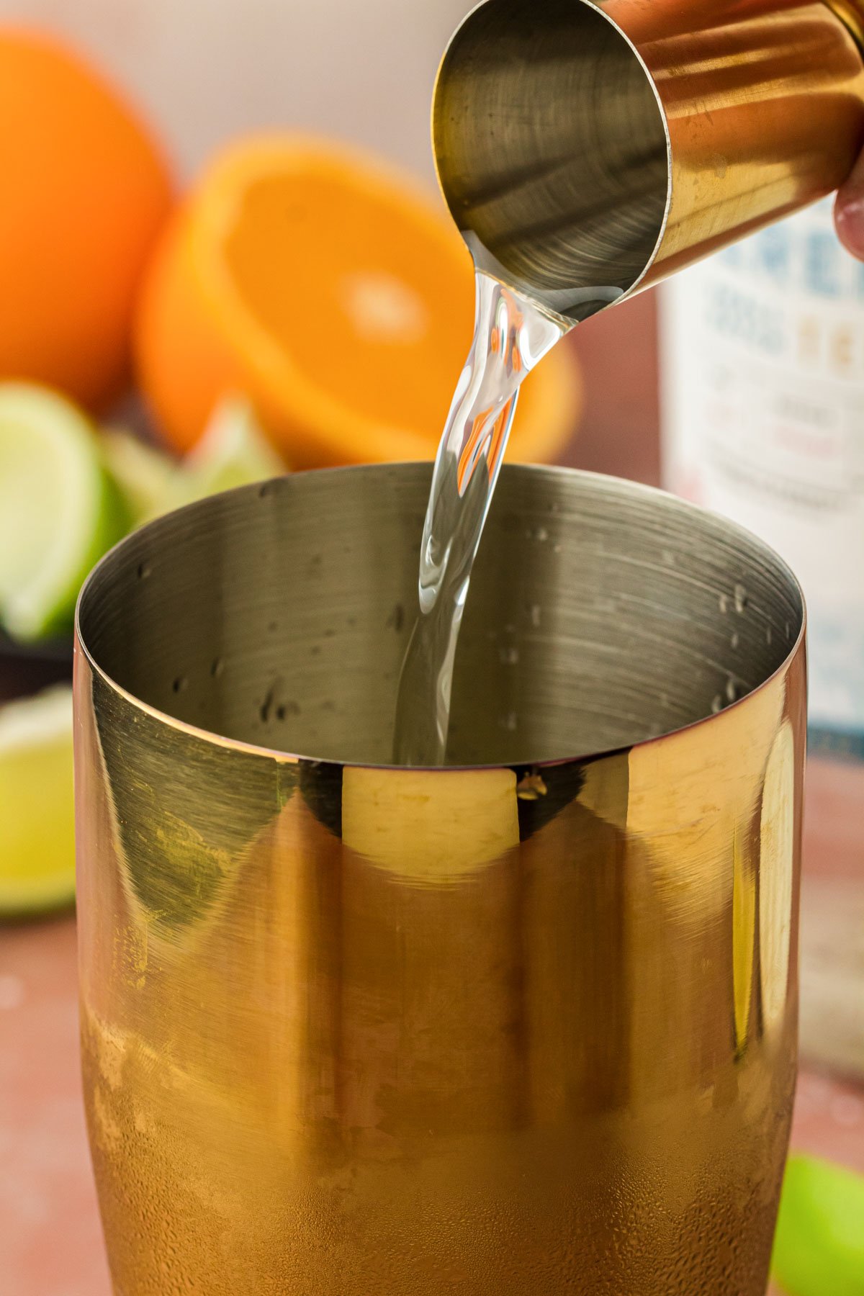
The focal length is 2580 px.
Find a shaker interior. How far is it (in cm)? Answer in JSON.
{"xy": [530, 630], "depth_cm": 30.0}
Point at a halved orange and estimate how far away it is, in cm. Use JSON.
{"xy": [322, 310], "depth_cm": 46.9}
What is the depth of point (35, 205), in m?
0.46
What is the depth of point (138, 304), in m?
0.47
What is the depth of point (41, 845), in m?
0.36
